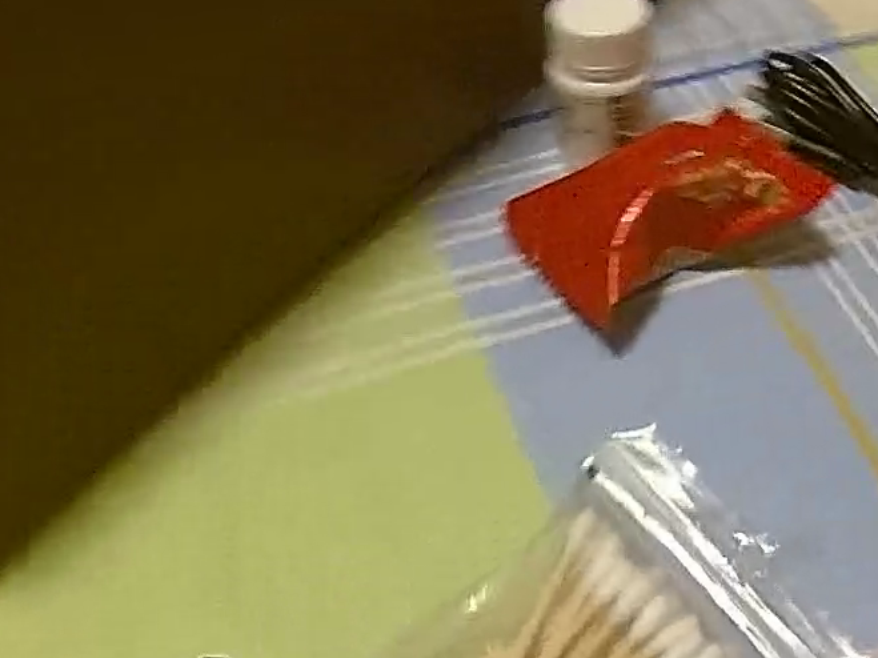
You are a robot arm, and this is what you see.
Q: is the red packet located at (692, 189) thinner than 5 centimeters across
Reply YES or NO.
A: YES.
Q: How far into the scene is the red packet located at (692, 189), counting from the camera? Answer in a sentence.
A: The red packet located at (692, 189) sits 22 centimeters from the camera.
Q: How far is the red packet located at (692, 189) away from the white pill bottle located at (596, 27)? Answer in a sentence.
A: As the crow flies, the red packet located at (692, 189) to the white pill bottle located at (596, 27) is 5 centimeters.
